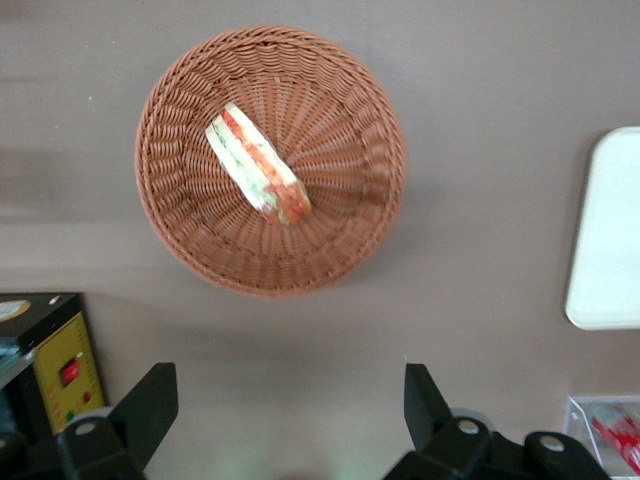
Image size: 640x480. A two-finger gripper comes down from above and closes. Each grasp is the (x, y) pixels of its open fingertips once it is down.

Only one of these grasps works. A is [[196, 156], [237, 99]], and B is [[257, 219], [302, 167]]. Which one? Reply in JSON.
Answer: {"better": "B", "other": "slips"}

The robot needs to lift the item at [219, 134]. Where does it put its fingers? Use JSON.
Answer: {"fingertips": [[246, 214], [297, 152]]}

